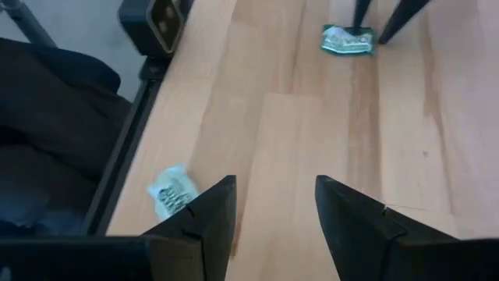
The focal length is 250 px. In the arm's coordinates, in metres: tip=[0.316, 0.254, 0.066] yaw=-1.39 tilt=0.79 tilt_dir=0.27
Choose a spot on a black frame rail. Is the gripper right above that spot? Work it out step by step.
Black frame rail: at (129, 148)
Going straight down, the gripper lands at: (276, 213)
Error right in the image ≈ -0.118 m
Error up in the image ≈ 0.052 m
Image right, in the arm's axes = (cos(yaw), sin(yaw)) = (cos(-1.39), sin(-1.39)) = (0.180, -0.984)
Image up, in the arm's axes = (-sin(yaw), cos(yaw)) = (0.984, 0.180)
Move = error right × image right + error up × image up = -0.118 × (0.180, -0.984) + 0.052 × (0.984, 0.180) = (0.030, 0.125) m
New position = tip + move = (0.316, 0.254) + (0.030, 0.125) = (0.346, 0.379) m
Distance to move = √(0.030² + 0.125²) = 0.129 m
Lined up (within 0.02 m)? 0.129 ≥ 0.02, so no
